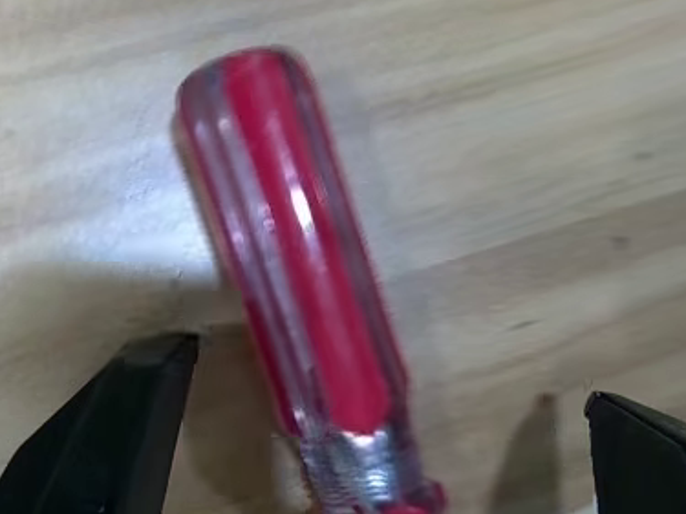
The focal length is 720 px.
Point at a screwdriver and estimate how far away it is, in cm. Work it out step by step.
Location: (282, 225)
Edges: (257, 349), (383, 309)
Size in pixels = sqrt((383 - 257)^2 + (349 - 309)^2) = 132 px
Actual size: about 2.2 cm
Depth = focal length * actual size / size in pixels = 720 * 2.2 / 132 = 12.0 cm
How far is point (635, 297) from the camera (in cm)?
14.9
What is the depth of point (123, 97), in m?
0.126
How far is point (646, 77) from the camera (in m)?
0.151
